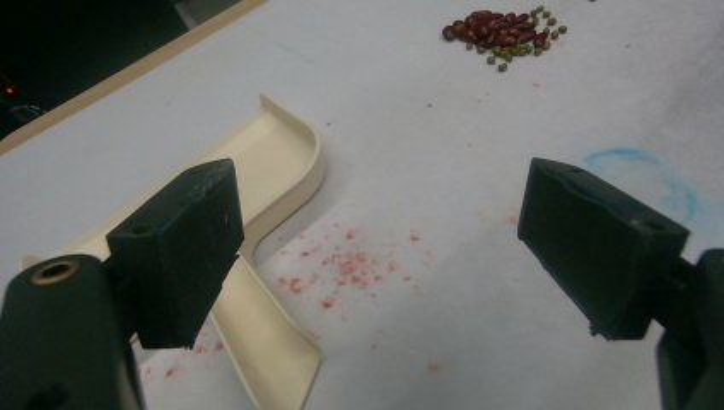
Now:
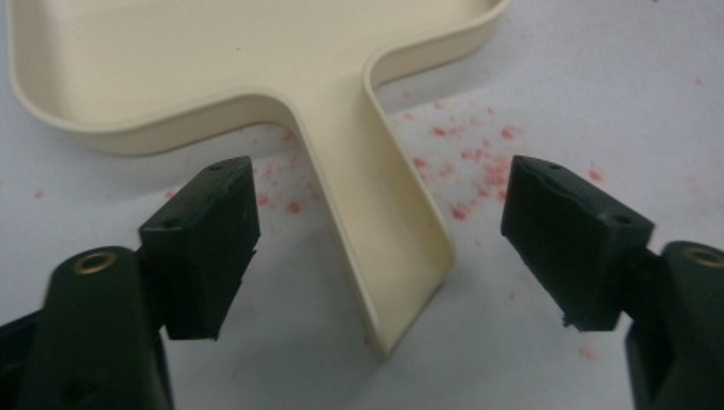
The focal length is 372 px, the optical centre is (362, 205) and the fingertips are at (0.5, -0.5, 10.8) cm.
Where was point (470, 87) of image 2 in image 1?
[321, 215]
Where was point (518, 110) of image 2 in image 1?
[354, 216]
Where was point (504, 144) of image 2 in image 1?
[349, 243]
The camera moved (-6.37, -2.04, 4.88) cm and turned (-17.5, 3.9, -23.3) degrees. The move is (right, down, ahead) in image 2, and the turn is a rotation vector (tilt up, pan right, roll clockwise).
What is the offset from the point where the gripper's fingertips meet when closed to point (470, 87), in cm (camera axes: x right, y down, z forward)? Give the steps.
Match in image 1: (321, 215)
Lens distortion: small
With the camera's turn undone = (321, 215) rotated by (17.5, -3.9, 23.3) degrees = (316, 78)
Parallax in x = 316 - 470 = -154 px
Pixels from centre = 316 - 362 = -46 px
Depth = (focal length * move right - pixels from centre * move ahead) / parallax = (372 * (-6.37) - (-46) * 4.88) / (-154) = (-2369.64 - (-224.48)) / (-154) = -2145.16 / (-154) = 13.9 cm
Right of the camera = (x - centre x) * depth / focal length = (470 - 362) * 13.9 / 372 = 4.0 cm
Down from the camera = (y - centre y) * depth / focal length = (87 - 205) * 13.9 / 372 = -4.4 cm
Offset = (right, down, depth) - fingertips = (4.0, -4.4, 13.9) - (0.5, -0.5, 10.8) = (3.5, -3.9, 3.1) cm
Between the fingers? no
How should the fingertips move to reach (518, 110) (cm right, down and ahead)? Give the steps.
Match in image 1: (354, 216)
Lens distortion: small
With the camera's turn undone = (354, 216) rotated by (17.5, -3.9, 23.3) degrees = (348, 93)
Parallax in x = 348 - 518 = -170 px
Pixels from centre = 348 - 362 = -14 px
Depth = (focal length * move right - pixels from centre * move ahead) / parallax = (372 * (-6.37) - (-14) * 4.88) / (-170) = (-2369.64 - (-68.32)) / (-170) = -2301.32 / (-170) = 13.5 cm
Right of the camera = (x - centre x) * depth / focal length = (518 - 362) * 13.5 / 372 = 5.7 cm
Down from the camera = (y - centre y) * depth / focal length = (110 - 205) * 13.5 / 372 = -3.4 cm
Offset = (right, down, depth) - fingertips = (5.7, -3.4, 13.5) - (0.5, -0.5, 10.8) = (5.2, -2.9, 2.7) cm
Between the fingers? no
